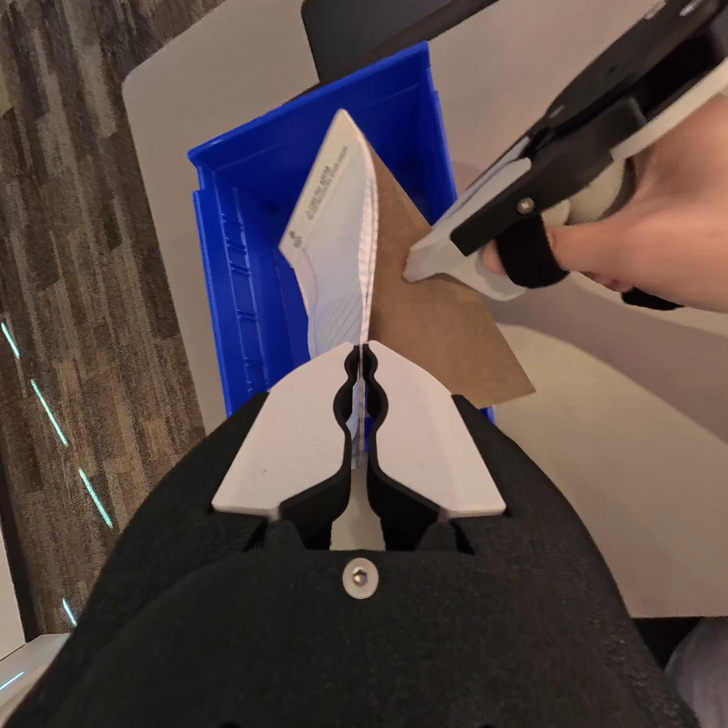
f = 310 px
**Question:** Tell me the distance between the camera and the spot at pixel (200, 537). Roughly is fine.
**Answer:** approximately 2 inches

**Question:** Tell me the distance between the camera and the spot at pixel (81, 520). Roughly is fine.
**Answer:** approximately 61 inches

**Question:** Tell me the distance between the camera and the spot at pixel (556, 181). Roughly is fine.
**Answer:** approximately 4 inches

**Question:** Tell me the distance between the camera and the spot at pixel (43, 220). Roughly is fine.
**Answer:** approximately 62 inches

